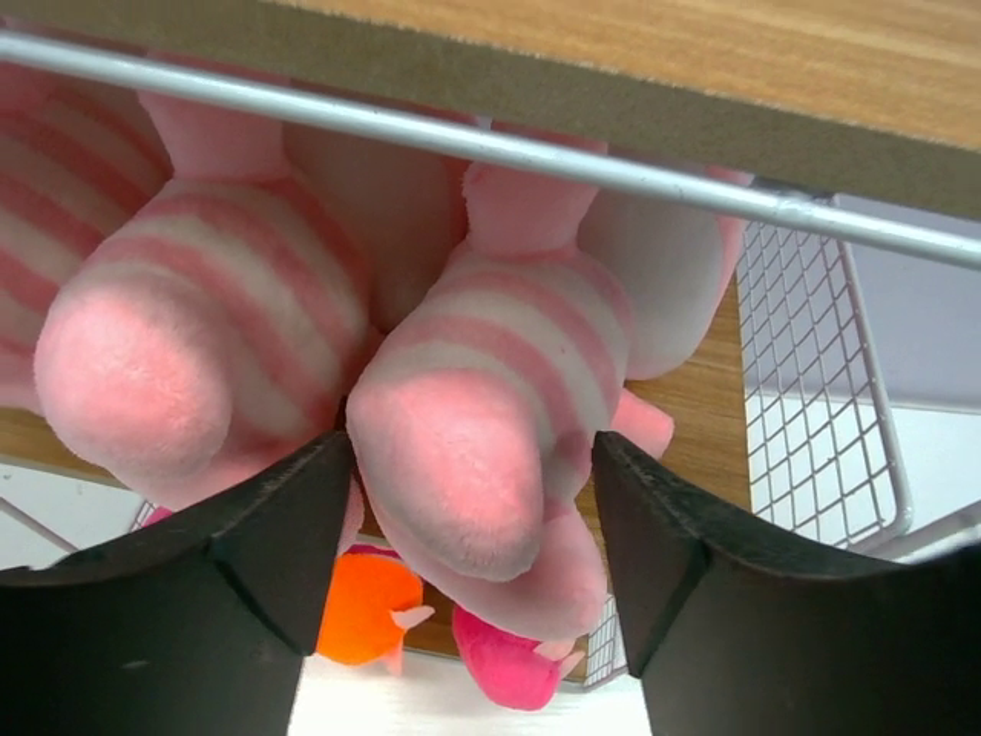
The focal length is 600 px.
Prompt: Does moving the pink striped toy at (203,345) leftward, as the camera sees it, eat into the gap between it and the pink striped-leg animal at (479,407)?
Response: No.

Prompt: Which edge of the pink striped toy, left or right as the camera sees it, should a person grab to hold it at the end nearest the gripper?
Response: Right.

